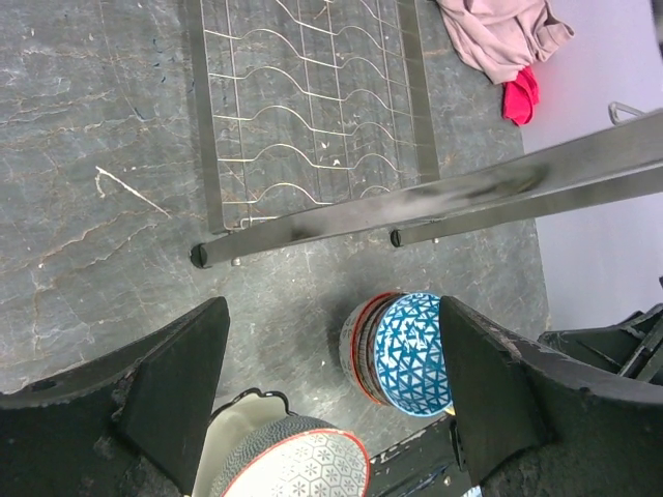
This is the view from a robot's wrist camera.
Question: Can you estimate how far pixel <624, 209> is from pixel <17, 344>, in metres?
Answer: I get 0.880 metres.

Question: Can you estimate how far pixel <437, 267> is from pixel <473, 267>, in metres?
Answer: I get 0.094 metres.

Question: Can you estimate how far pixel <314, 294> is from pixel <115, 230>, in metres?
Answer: I get 0.205 metres.

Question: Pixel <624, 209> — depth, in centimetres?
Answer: Its depth is about 72.7 centimetres.

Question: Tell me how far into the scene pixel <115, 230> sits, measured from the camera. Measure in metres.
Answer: Its depth is about 0.326 metres.

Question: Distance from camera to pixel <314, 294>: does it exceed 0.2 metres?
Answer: yes

